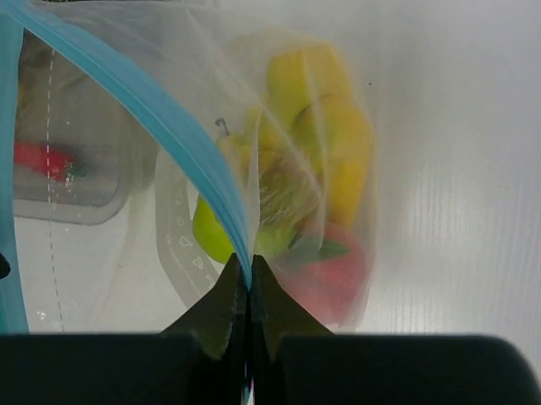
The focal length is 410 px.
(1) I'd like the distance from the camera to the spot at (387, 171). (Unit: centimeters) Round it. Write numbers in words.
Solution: thirty-three centimetres
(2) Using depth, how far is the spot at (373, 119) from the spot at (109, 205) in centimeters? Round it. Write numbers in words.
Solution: twenty-seven centimetres
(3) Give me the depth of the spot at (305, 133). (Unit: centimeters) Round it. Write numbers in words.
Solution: thirty-four centimetres
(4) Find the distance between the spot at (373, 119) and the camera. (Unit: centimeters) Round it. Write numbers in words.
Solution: thirty-three centimetres
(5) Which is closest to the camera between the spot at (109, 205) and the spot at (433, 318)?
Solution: the spot at (433, 318)
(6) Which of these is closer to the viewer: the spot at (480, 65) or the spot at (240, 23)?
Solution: the spot at (480, 65)
